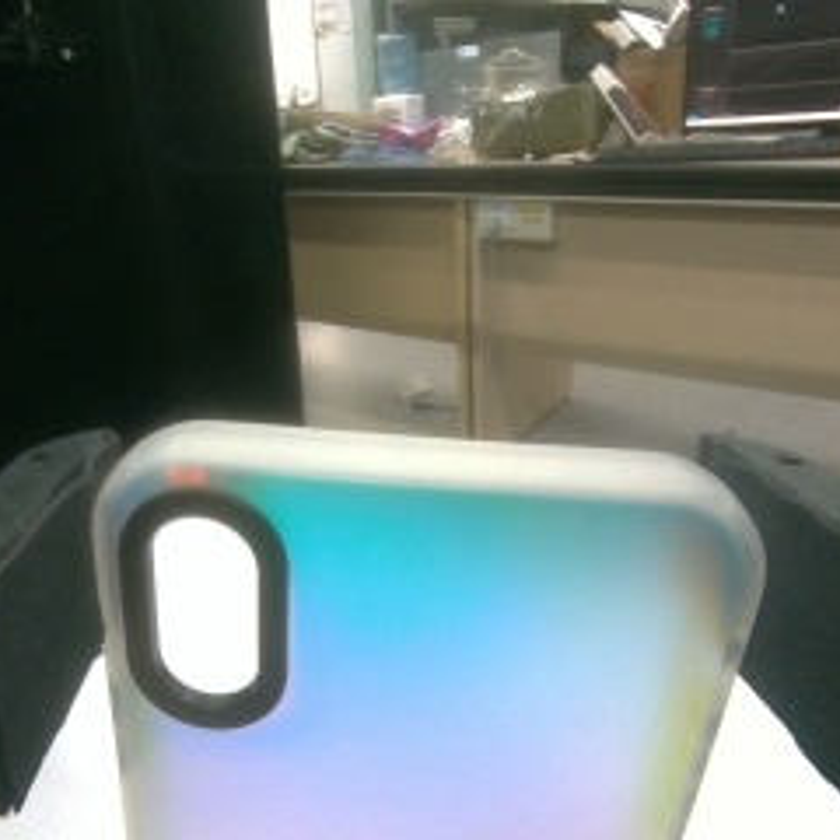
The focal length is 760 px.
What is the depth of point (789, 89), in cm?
153.4
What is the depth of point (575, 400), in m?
2.264
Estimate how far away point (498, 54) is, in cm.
427.0
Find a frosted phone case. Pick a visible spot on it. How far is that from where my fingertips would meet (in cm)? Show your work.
Where the fingertips would meet: at (396, 465), depth ≈ 11.2 cm
Frosted phone case: at (509, 586), depth ≈ 7.9 cm
Forward = object depth − fingertip depth = 7.9 − 11.2 = -3.3 cm
Right of the fingertips ≈ 0.9 cm
Down from the fingertips ≈ 1.1 cm
Total distance = √(forward² + right² + down²) = √((-3.3)² + 0.9² + 1.1²) = 3.6 cm
